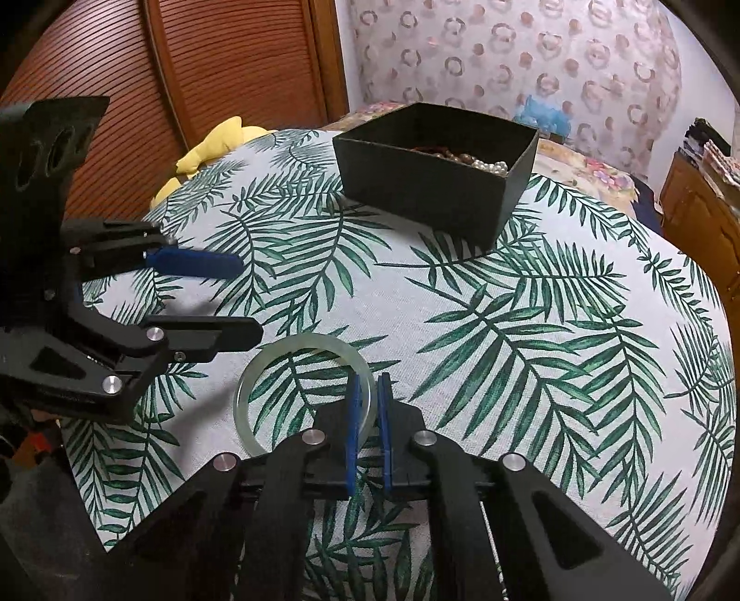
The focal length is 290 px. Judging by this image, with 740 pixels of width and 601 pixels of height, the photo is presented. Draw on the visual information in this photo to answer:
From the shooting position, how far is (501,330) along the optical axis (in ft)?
0.459

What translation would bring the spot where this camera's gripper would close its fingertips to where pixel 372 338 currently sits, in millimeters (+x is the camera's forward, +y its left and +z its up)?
(17, -1, 23)

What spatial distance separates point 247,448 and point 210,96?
42.23 inches

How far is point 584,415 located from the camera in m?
0.105

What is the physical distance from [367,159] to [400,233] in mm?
58

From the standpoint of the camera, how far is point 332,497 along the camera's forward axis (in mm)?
66

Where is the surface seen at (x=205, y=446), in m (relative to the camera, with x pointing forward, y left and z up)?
(0.119, 0.086, -0.070)

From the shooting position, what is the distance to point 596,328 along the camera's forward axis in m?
0.130

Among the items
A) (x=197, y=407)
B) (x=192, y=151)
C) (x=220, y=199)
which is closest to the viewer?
(x=197, y=407)

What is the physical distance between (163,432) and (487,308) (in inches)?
7.93

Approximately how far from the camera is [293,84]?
2.963ft

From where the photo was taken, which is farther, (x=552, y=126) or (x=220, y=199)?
(x=552, y=126)

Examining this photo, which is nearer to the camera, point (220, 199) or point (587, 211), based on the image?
point (587, 211)

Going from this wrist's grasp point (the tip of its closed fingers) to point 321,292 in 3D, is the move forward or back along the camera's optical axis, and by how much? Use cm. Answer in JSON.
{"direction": "forward", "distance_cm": 3.9}

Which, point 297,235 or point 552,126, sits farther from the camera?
point 552,126

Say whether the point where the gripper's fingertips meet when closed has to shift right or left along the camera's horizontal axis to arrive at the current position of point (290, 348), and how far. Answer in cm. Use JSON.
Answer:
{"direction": "left", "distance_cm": 4.3}

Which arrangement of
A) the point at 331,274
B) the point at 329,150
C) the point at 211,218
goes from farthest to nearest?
1. the point at 329,150
2. the point at 211,218
3. the point at 331,274

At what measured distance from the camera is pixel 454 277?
16.4 centimetres

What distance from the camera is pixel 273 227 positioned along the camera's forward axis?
0.215 metres

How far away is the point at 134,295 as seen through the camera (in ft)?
0.644

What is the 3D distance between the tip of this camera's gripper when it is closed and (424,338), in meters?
0.038

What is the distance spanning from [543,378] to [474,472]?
83mm

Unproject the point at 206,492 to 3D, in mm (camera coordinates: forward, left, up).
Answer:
(52, 40, -45)

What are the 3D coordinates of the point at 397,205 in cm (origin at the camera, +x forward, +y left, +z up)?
(19.6, -2.0, 7.7)

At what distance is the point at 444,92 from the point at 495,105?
1.218ft

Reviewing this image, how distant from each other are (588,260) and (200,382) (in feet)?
0.885

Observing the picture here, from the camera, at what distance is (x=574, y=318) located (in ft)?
0.448
